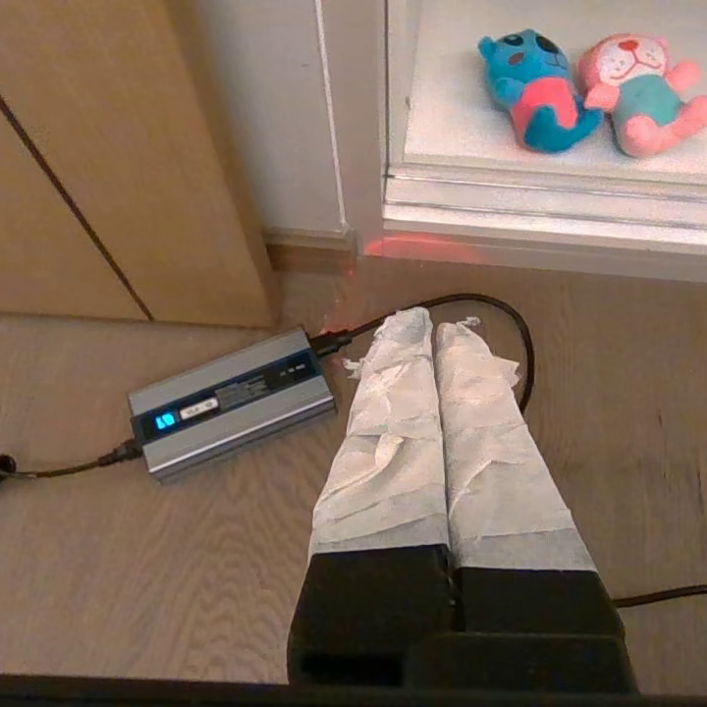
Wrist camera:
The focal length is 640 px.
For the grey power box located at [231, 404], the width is 10.7cm.
